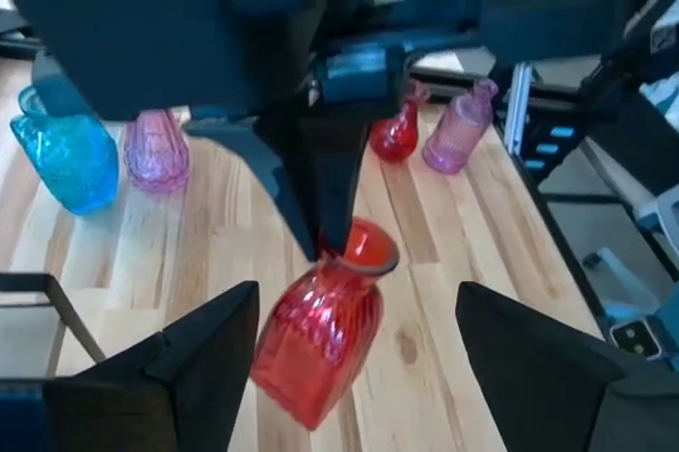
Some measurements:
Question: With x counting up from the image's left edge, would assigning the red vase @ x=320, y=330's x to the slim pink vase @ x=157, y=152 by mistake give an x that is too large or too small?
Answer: too large

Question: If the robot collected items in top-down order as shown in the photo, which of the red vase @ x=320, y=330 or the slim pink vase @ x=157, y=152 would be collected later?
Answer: the red vase

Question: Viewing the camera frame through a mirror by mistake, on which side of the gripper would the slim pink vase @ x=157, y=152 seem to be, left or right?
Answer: right

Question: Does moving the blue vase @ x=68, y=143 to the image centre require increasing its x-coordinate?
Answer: yes

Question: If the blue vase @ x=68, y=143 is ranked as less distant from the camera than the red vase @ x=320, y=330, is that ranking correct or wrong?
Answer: wrong

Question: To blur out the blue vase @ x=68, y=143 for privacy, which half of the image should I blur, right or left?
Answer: left

